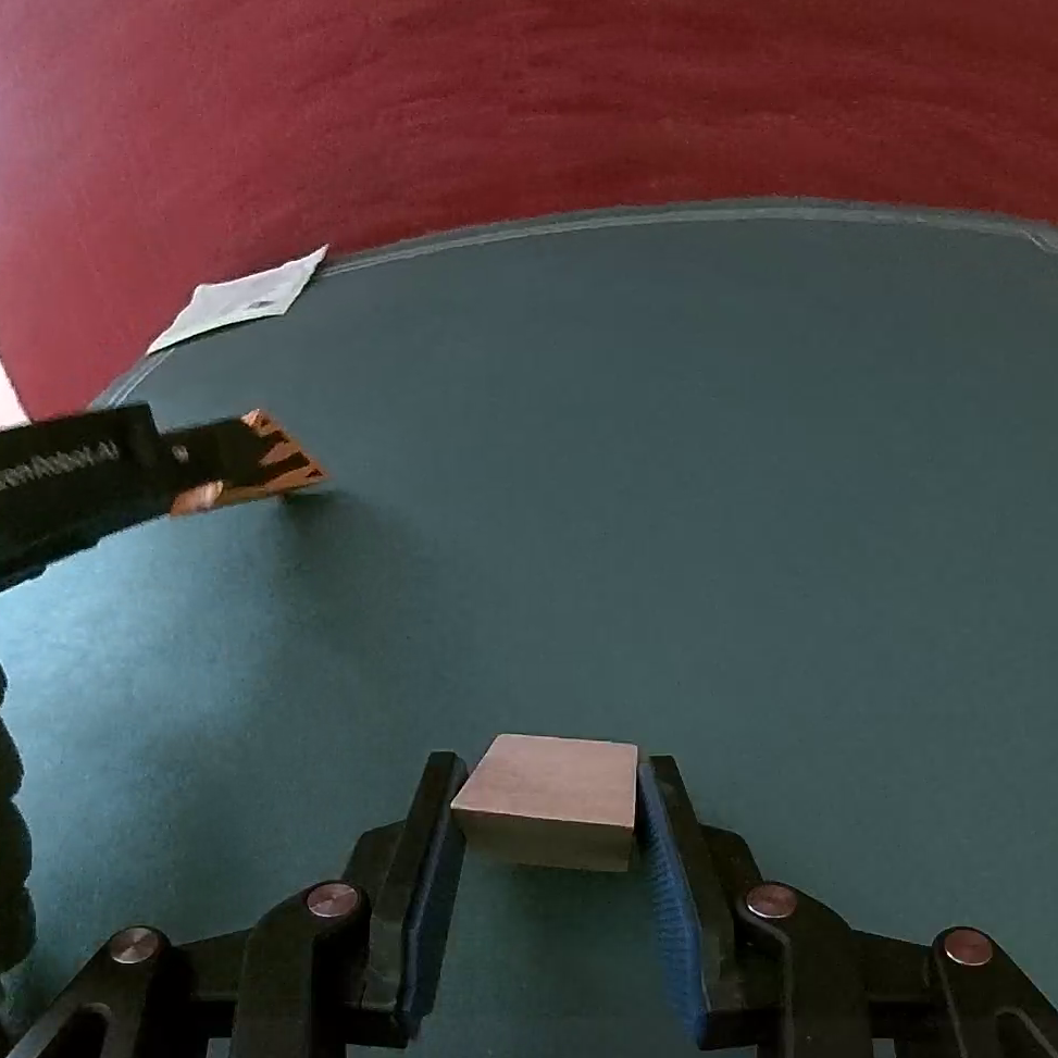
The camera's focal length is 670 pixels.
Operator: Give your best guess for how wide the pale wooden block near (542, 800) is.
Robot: Roughly 2.9 cm.
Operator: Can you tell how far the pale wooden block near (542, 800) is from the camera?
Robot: It's 10.5 cm away.
